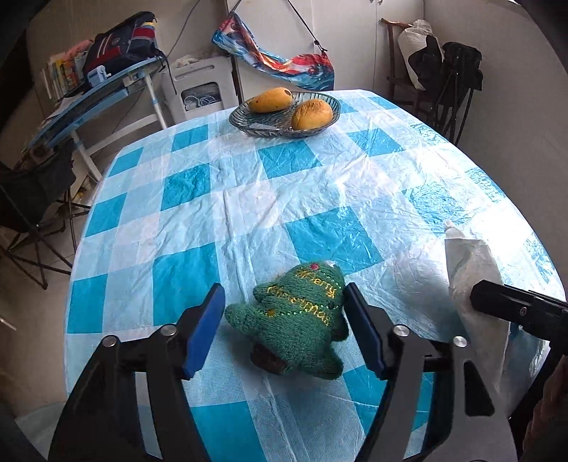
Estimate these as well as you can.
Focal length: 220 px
- depth at the surface at (x=205, y=189): 19.5 centimetres
- checked tablecloth pixel: (x=249, y=185)
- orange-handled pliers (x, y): Not found
